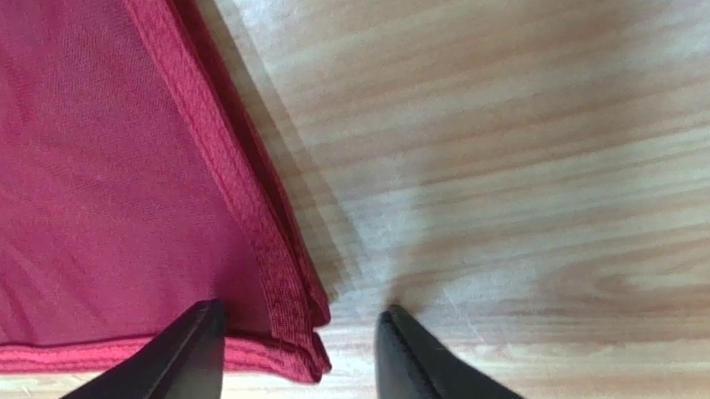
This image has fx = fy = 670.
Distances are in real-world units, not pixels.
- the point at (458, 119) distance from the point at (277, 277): 0.05 m
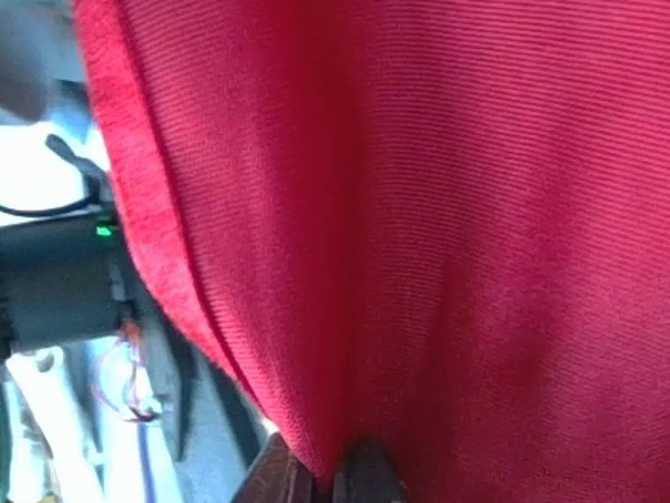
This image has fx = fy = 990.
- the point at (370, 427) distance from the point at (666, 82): 0.06 m
